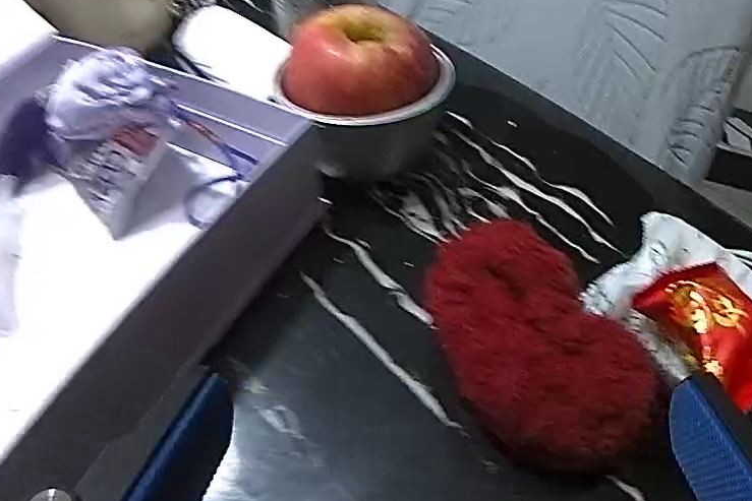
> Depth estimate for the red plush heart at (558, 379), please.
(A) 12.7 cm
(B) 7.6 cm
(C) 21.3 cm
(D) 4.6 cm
C
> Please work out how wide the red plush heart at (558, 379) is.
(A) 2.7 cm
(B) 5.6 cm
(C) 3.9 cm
B
